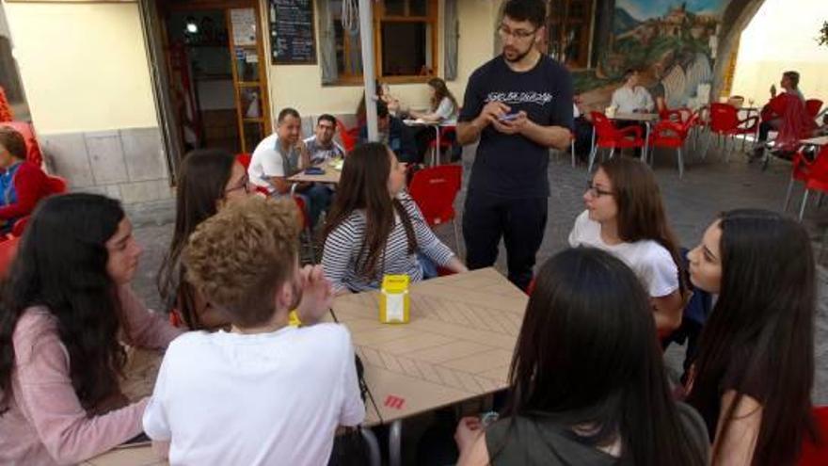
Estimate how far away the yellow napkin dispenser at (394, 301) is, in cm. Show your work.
Opposite edges: (394, 274), (394, 323)
Real span ≈ 17.7 cm
Span in pixels = 323 - 274 = 49 px
Focal length ≈ 540 px
Depth = focal length · real span / span in pixels = 540 · 17.7 / 49 = 195.1 cm
